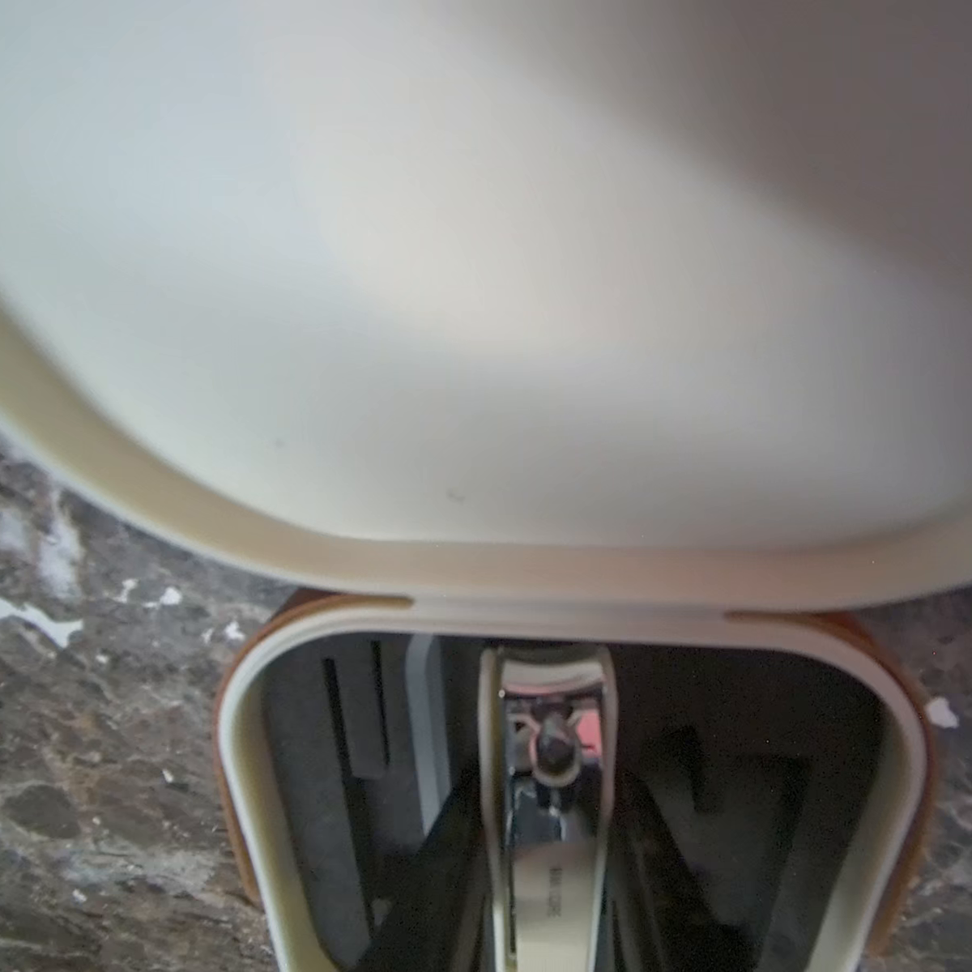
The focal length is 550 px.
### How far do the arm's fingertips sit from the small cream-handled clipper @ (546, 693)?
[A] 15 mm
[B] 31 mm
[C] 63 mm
[B] 31 mm

